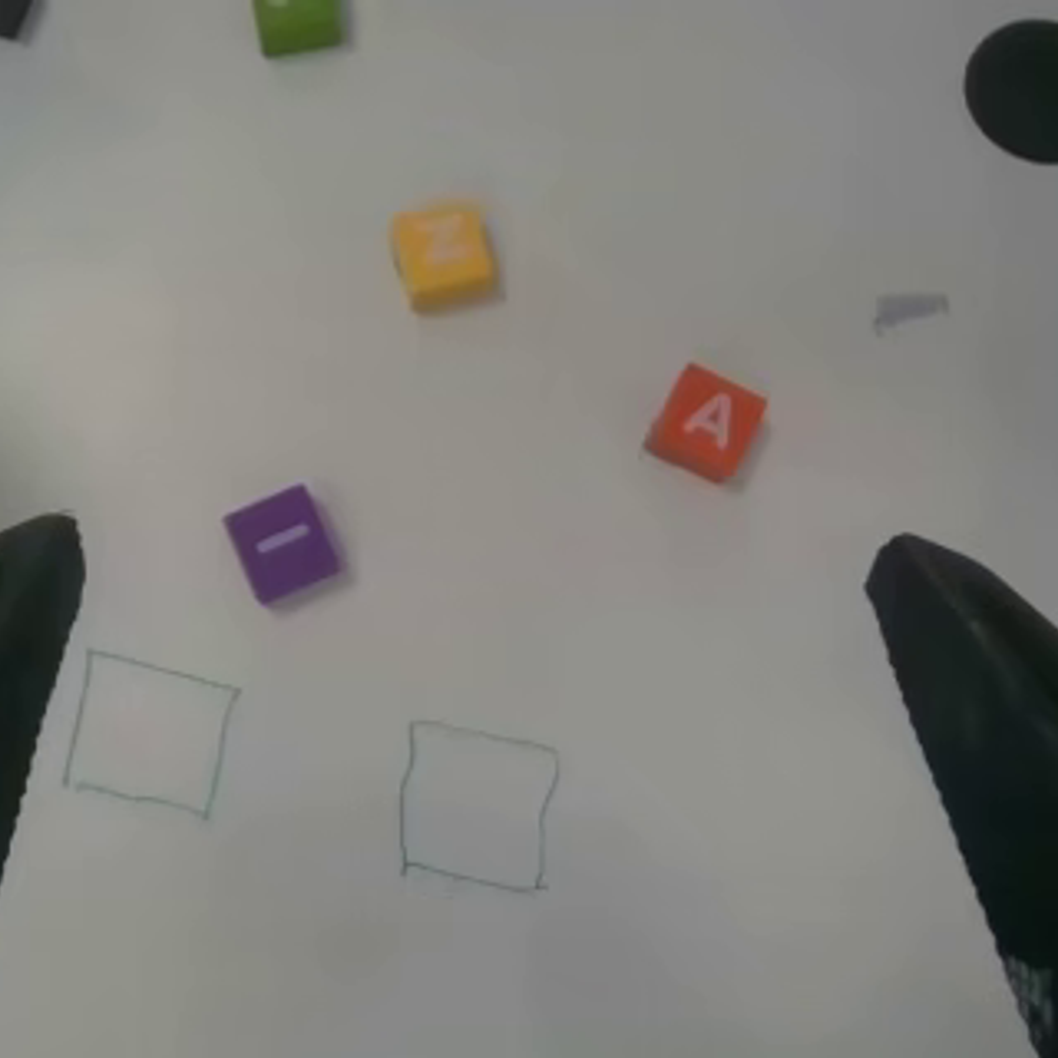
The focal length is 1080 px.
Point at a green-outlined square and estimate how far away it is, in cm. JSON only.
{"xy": [153, 712], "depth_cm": 36.0}
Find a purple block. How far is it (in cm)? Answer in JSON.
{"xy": [279, 530], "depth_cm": 35.4}
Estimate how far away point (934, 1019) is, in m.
0.344
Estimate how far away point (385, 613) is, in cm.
36.6
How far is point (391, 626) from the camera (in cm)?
36.5
